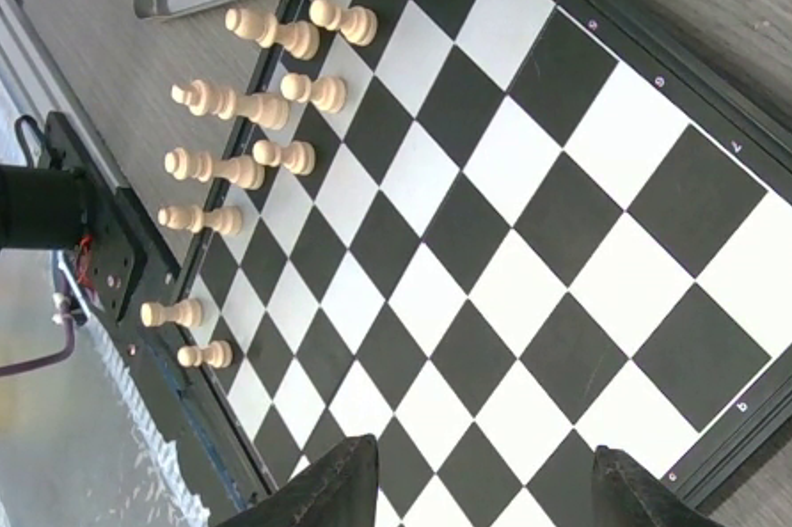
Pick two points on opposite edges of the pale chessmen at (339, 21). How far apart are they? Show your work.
Actual size ~ 2.8 cm
Edge pixels: (309, 16), (376, 29)
Size in pixels = sqrt((376 - 309)**2 + (29 - 16)**2) = 68 px
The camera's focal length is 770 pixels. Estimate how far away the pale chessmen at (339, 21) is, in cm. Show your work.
Distance = focal length * actual size / size in pixels = 770 * 2.8 / 68 = 31.7 cm
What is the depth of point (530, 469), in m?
0.300
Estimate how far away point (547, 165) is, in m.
0.280
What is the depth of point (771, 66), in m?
0.243
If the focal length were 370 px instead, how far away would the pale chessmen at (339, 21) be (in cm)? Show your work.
Distance = focal length * actual size / size in pixels = 370 * 2.8 / 68 = 15.2 cm
